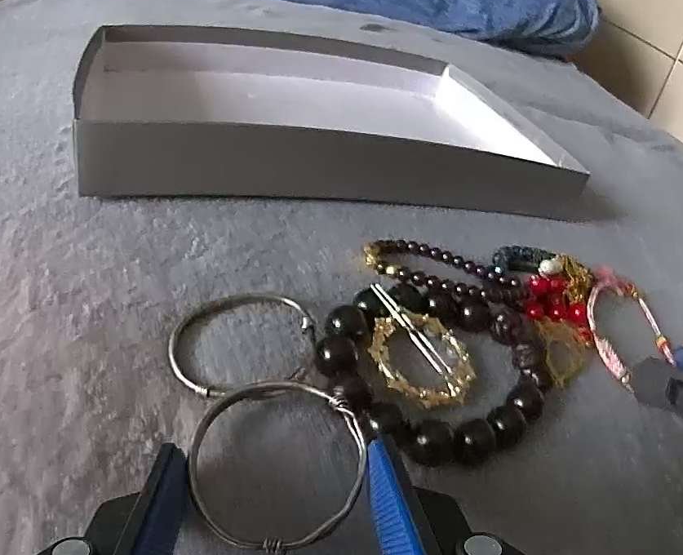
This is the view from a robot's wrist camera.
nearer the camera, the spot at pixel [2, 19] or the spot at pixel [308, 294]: The spot at pixel [308, 294].
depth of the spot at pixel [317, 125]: 0.309 m.
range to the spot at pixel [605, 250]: 0.299 m.
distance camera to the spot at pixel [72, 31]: 0.391 m.
